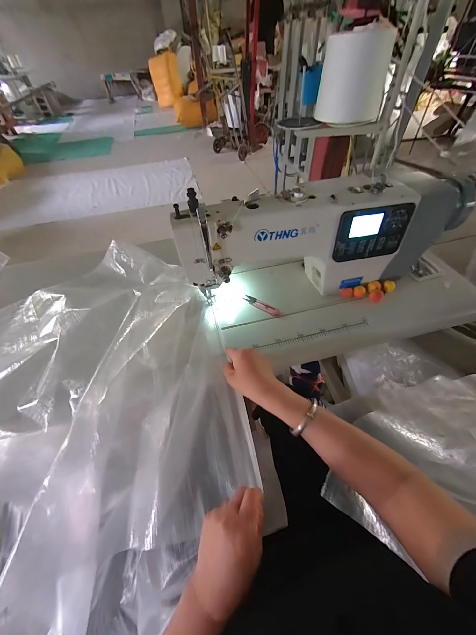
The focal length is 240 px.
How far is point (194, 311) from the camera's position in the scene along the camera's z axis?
0.578m

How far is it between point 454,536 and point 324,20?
5.835 ft

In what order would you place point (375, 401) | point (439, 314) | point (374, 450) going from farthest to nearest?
point (439, 314) → point (375, 401) → point (374, 450)

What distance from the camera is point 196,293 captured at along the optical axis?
602mm

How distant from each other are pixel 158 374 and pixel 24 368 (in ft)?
0.787

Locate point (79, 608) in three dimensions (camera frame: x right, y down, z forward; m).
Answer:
(-0.269, 0.492, 0.413)

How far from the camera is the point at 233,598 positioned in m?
0.260

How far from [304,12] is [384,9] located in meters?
0.758

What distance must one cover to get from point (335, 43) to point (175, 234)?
0.590 m

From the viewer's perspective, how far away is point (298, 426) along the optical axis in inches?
14.51

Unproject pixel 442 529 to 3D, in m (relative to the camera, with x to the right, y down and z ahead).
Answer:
(0.211, 0.218, 0.251)

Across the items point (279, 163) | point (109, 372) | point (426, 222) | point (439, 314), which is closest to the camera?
point (109, 372)

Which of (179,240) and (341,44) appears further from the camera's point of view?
(341,44)

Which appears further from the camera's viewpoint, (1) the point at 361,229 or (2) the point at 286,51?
(2) the point at 286,51

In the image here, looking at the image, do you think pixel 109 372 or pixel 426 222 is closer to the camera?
pixel 109 372

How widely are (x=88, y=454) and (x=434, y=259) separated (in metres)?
0.871

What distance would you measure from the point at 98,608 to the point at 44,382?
0.536 metres

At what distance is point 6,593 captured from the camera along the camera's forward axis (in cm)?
31.5

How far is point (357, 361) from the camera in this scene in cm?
107.7

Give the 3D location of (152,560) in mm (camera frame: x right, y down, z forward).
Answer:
(-115, 325, 326)

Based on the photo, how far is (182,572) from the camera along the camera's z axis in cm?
32.0

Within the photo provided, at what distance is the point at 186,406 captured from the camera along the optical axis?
418 millimetres

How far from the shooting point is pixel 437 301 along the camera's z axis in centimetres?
79.2
